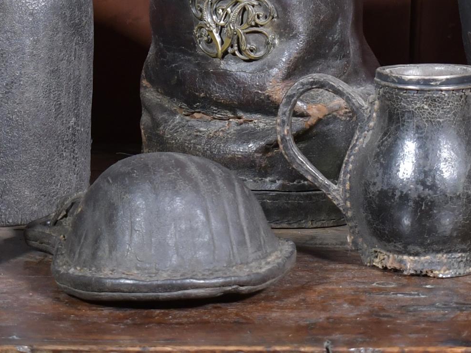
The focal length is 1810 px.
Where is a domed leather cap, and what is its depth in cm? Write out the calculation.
Pixel: (161, 233)
Opposite edges: (25, 236), (291, 243)
Apparent size = sqrt((291 - 25)^2 + (243 - 236)^2) = 266 px
True size: about 17.0 cm
Distance = focal length * true size / apparent size = 1810 * 17.0 / 266 = 115.7 cm
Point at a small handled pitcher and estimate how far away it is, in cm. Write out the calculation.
Pixel: (409, 165)
Opposite edges: (383, 67), (441, 275)
Apparent size = sqrt((441 - 383)^2 + (275 - 67)^2) = 216 px
True size: about 14.4 cm
Distance = focal length * true size / apparent size = 1810 * 14.4 / 216 = 120.7 cm
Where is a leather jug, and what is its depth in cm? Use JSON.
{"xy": [252, 7], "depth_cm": 132.8}
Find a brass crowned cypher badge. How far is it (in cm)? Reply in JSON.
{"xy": [231, 18], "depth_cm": 132.8}
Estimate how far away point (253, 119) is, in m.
1.339
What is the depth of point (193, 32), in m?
1.350
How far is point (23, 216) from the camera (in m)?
1.334
